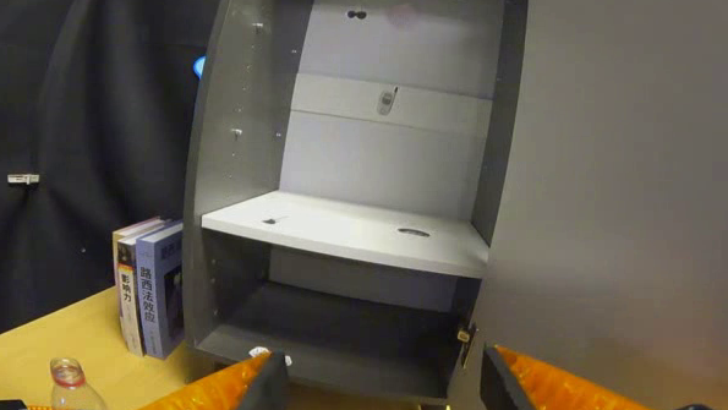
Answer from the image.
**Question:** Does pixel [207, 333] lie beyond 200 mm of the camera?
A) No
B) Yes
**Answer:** B

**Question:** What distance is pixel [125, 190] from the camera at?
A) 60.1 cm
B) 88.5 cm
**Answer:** B

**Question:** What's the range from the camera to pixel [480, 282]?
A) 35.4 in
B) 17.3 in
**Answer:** B

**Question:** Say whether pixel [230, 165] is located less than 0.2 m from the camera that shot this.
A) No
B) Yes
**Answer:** A

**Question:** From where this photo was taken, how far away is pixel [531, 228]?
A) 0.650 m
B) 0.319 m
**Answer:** B

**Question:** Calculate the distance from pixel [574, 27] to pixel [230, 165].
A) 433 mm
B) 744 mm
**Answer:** A

